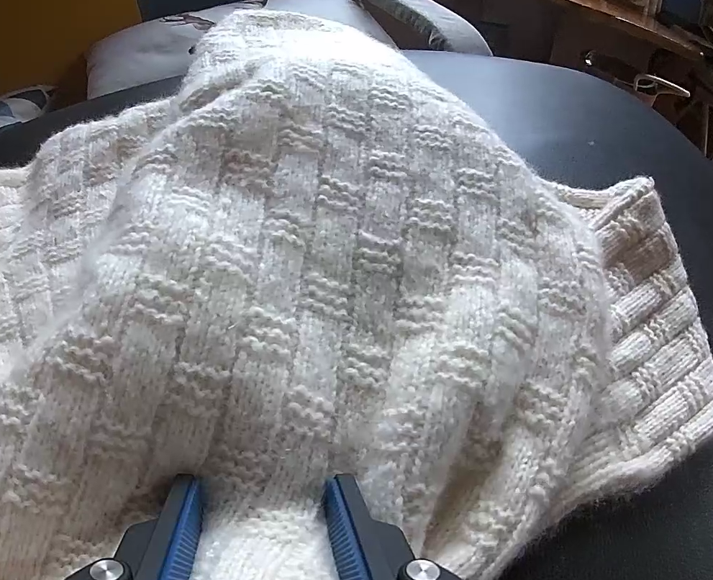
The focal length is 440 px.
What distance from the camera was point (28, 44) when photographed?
604 mm

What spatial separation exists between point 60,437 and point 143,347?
34mm

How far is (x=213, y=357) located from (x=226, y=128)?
0.080 m

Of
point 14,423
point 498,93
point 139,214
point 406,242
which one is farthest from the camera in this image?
point 498,93

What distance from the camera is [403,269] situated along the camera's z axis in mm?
142

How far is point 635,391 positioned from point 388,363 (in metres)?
0.110

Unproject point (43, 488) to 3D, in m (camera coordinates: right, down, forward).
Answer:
(-0.082, 0.051, 0.088)

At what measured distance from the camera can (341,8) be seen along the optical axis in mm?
642

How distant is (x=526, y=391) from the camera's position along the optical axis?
0.436 feet

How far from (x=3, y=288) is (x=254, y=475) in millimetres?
148

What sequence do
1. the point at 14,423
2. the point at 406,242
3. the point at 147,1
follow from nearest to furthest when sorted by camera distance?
the point at 14,423 → the point at 406,242 → the point at 147,1

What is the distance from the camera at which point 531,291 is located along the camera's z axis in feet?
0.482

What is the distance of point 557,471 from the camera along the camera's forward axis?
12.3 centimetres

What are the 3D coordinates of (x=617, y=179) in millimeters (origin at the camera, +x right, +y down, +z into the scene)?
(190, -86, 274)

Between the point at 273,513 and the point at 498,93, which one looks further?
the point at 498,93

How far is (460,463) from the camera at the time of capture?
4.85 inches

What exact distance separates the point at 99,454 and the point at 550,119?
1.197 feet

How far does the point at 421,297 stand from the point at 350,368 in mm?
34

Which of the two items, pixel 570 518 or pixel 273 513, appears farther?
pixel 570 518

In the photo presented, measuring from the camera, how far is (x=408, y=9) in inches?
20.71

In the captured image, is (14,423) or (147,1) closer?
(14,423)

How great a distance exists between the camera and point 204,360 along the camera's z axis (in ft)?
0.359

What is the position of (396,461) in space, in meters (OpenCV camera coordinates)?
(0.012, 0.046, 0.114)
